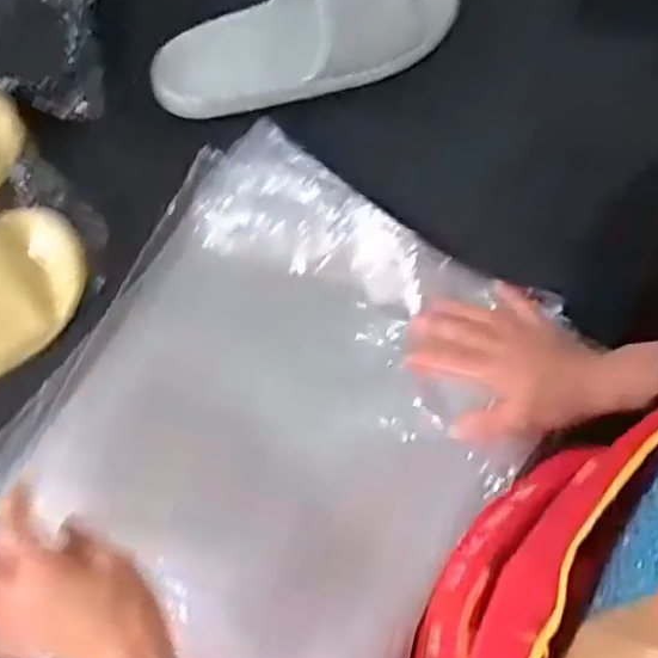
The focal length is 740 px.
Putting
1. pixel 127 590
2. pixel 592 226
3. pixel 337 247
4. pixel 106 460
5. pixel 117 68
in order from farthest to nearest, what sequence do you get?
pixel 592 226 > pixel 117 68 > pixel 337 247 > pixel 106 460 > pixel 127 590

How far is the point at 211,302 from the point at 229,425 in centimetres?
9.7

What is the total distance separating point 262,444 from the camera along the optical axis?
577mm

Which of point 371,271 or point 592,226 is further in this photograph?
point 592,226

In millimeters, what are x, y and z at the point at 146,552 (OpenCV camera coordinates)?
(-136, 167, 538)

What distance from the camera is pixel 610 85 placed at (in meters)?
0.785

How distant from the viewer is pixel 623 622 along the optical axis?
0.215 meters

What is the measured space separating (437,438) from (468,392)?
4.3 centimetres

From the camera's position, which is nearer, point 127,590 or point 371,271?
point 127,590

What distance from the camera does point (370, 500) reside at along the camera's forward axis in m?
0.578

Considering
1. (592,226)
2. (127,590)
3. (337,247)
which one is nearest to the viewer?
(127,590)

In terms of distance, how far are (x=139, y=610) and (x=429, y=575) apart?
0.261 metres

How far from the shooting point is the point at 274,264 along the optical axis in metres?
0.594

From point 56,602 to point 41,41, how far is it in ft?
1.599

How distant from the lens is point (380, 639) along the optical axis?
21.07 inches

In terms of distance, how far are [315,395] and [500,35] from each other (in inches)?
16.27

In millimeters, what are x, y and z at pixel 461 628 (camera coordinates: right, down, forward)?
(75, 172, 424)

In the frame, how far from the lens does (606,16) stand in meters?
0.728

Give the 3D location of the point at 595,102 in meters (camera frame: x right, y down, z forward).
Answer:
(0.272, -0.232, 0.803)

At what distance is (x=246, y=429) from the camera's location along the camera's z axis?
1.894 ft

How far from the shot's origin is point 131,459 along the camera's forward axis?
552mm

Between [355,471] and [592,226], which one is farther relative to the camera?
[592,226]

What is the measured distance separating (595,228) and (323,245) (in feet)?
1.541
